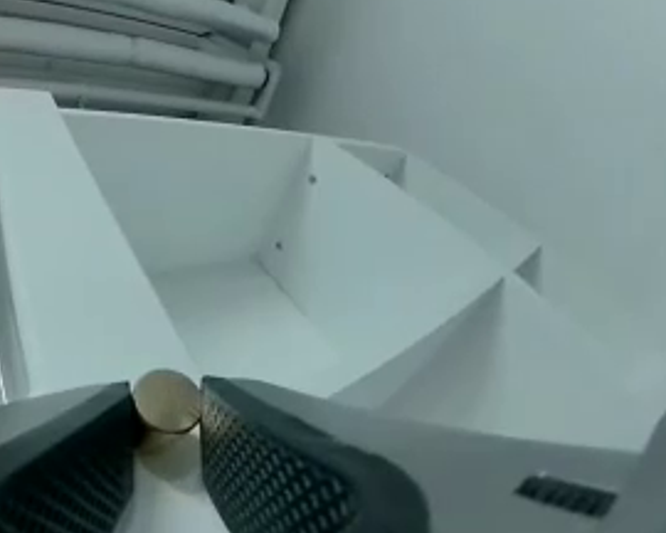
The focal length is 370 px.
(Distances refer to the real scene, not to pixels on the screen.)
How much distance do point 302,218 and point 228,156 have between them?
0.179 m

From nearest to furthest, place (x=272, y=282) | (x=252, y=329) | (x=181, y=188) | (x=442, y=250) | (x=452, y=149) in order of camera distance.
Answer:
(x=181, y=188) < (x=442, y=250) < (x=252, y=329) < (x=272, y=282) < (x=452, y=149)

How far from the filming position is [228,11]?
2.873ft

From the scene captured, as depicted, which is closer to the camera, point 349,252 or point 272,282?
point 349,252

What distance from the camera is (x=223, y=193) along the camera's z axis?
49.5 cm

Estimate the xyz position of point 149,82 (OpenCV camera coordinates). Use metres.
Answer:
(-0.492, -0.527, 0.885)

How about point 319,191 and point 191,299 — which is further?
point 319,191

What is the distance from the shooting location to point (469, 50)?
96.9 centimetres

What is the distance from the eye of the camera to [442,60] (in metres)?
1.013

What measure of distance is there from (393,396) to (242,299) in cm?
25.5

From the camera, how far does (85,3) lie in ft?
2.723

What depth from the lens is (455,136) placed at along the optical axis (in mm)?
1046

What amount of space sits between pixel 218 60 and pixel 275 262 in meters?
0.725

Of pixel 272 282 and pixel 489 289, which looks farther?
pixel 272 282

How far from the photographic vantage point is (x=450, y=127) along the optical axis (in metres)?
1.047

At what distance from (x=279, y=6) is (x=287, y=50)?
17.2cm

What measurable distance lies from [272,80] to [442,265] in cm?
96.9

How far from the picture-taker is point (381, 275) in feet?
1.792

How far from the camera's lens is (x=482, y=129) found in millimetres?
1000

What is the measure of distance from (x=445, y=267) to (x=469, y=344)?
95 millimetres

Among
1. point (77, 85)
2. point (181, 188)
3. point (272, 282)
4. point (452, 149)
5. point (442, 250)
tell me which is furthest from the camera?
point (452, 149)

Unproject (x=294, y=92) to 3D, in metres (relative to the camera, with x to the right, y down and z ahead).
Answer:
(-0.109, -0.640, 1.313)

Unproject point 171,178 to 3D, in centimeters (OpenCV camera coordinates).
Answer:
(-19.0, -10.4, 41.2)
